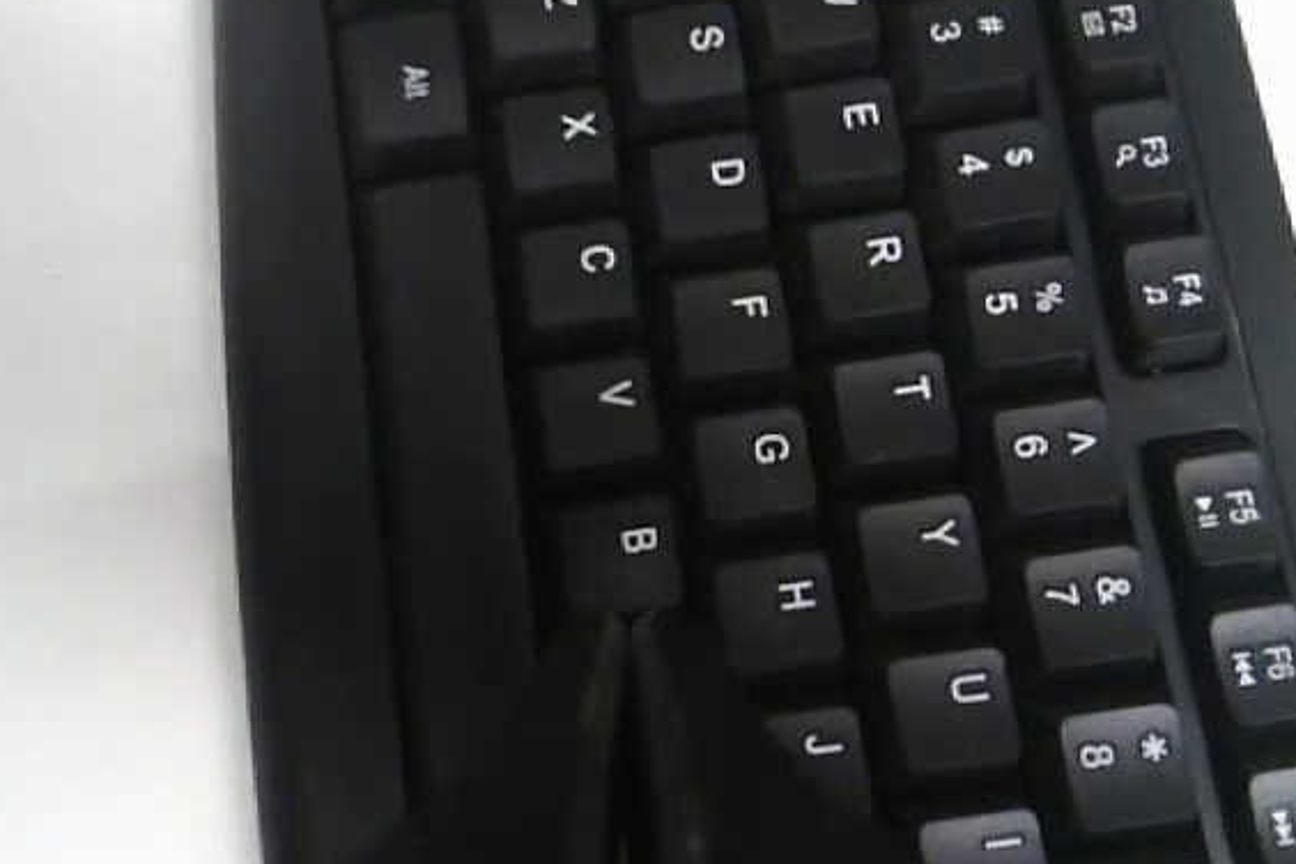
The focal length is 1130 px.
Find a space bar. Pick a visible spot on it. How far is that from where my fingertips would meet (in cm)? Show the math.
Where the fingertips would meet: at (627, 754), depth ≈ 12.0 cm
Space bar: at (430, 391), depth ≈ 14.9 cm
Forward = object depth - fingertip depth = 14.9 - 12.0 = 2.9 cm
Right of the fingertips ≈ -2.5 cm
Down from the fingertips ≈ -4.0 cm
Straight-line distance = sqrt(forward^2 + right^2 + down^2) = sqrt(2.9^2 + (-2.5)^2 + (-4.0)^2) = 5.5 cm
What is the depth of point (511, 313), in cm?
15.1
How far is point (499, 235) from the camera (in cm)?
15.4
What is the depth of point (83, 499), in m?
0.165
